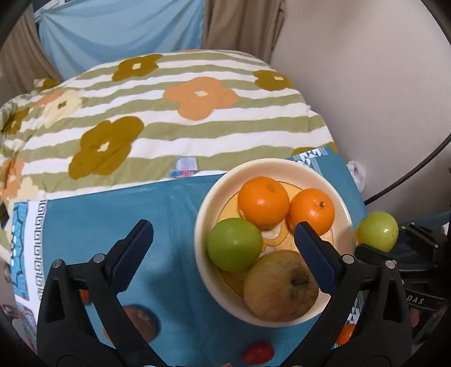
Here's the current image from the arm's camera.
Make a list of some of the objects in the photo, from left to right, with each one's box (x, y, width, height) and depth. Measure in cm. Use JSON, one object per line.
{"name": "striped floral bedding", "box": [0, 50, 333, 161], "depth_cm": 49.9}
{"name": "cream bowl", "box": [194, 158, 161, 169], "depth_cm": 22.0}
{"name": "brown round fruit", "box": [243, 250, 76, 72], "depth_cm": 10.6}
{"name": "white plastic bag", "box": [346, 161, 20, 32], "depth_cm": 60.8}

